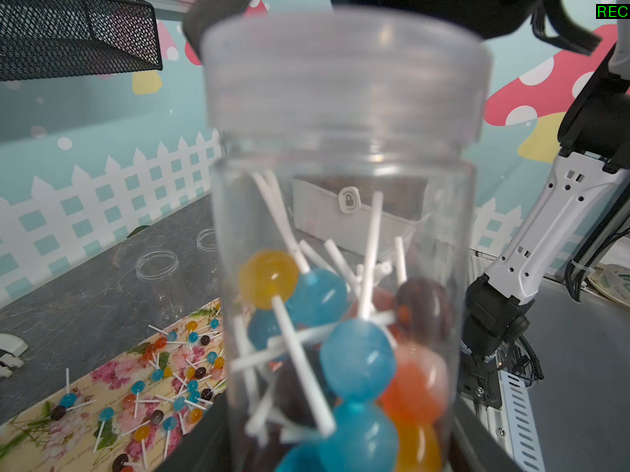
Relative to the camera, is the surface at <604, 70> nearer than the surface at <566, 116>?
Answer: yes
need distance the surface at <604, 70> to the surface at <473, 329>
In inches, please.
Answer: 14.2 inches
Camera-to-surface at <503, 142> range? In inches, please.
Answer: 22.4 inches
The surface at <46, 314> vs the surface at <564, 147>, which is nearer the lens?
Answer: the surface at <564, 147>
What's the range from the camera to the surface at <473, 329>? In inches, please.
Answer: 17.0 inches
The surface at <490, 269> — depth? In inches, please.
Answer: 14.9 inches
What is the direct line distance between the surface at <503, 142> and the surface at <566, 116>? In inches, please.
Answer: 12.8 inches
